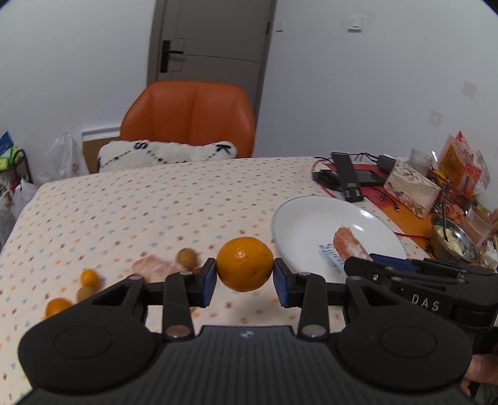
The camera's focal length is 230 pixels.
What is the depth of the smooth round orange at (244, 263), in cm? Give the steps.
Real span ~ 3.4 cm
Edges: (240, 237), (250, 290)
Apparent span = sqrt((250 - 240)**2 + (290 - 237)**2) = 54 px
Depth = focal length * real span / apparent span = 230 * 3.4 / 54 = 14.5 cm
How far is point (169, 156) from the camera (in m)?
0.69
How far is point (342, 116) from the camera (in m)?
1.06
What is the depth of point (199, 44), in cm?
128.1
